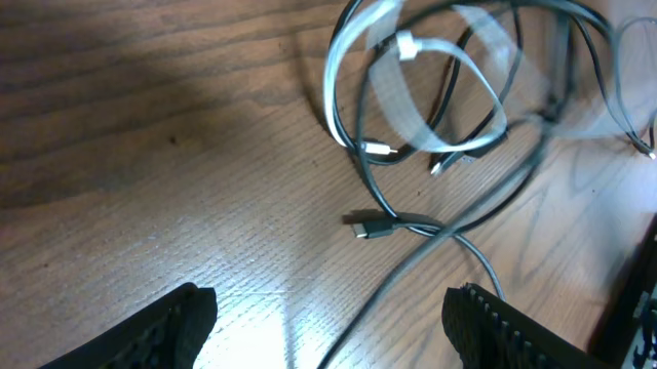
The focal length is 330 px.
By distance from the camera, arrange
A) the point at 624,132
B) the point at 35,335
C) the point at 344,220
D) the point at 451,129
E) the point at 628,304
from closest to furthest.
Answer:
1. the point at 35,335
2. the point at 344,220
3. the point at 451,129
4. the point at 628,304
5. the point at 624,132

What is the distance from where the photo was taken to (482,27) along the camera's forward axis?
0.28 metres

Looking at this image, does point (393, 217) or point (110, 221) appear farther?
point (393, 217)

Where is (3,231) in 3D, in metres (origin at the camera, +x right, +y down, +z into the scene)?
(-0.120, 0.017, 0.121)

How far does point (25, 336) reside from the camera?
0.12 meters

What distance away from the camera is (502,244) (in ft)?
0.93

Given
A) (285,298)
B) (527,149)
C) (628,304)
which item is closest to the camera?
(285,298)

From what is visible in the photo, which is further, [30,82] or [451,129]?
[451,129]

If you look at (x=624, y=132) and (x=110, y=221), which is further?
(x=624, y=132)

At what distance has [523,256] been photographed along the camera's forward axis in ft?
0.98

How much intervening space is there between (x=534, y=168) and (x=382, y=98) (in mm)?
192

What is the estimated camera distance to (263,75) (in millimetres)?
175

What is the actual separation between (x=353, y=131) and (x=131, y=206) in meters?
0.12

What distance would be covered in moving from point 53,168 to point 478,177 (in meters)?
0.27

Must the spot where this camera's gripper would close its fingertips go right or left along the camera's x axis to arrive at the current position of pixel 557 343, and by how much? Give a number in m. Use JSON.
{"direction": "right", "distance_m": 0.046}

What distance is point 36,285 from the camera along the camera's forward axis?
0.409 ft

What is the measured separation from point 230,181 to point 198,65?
0.06 m

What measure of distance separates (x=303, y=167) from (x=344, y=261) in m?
0.06

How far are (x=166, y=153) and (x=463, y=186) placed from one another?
0.683 ft

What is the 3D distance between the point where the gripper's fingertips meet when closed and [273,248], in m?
0.09

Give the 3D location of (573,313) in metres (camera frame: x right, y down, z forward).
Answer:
(0.256, 0.136, 0.348)

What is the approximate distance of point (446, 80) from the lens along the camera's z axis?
0.25 m

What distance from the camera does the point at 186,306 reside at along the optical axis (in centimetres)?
8.4

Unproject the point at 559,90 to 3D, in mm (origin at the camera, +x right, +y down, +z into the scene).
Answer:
(242, -99, 348)

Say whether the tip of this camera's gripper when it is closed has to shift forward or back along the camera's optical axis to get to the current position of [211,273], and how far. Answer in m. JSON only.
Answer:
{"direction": "forward", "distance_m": 0.063}

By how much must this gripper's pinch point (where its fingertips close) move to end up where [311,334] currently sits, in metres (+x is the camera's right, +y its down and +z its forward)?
(-0.010, 0.050, 0.090)

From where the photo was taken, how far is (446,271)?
0.805 feet
